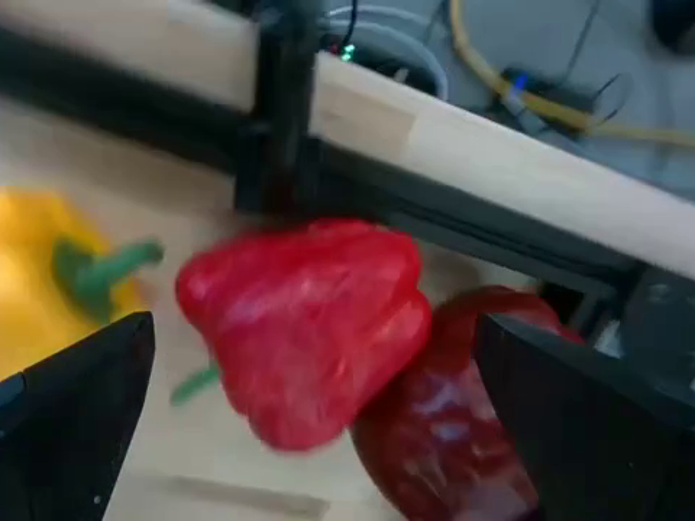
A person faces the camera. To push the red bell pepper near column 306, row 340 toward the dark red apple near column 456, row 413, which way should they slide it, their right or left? left
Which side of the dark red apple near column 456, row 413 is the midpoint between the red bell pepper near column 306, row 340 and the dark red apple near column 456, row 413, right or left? left
